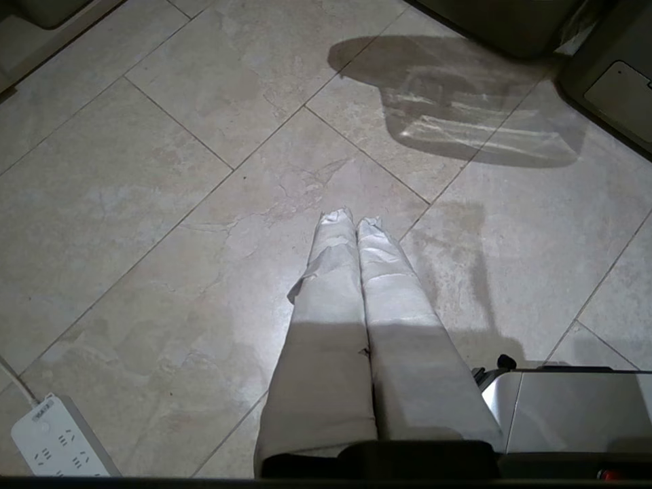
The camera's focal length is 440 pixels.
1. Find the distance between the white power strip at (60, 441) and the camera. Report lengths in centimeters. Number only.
69.4
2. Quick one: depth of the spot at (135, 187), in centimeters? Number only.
84.2
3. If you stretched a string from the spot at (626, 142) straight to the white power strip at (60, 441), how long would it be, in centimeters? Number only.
121.5
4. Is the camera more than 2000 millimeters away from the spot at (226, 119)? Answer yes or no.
No.
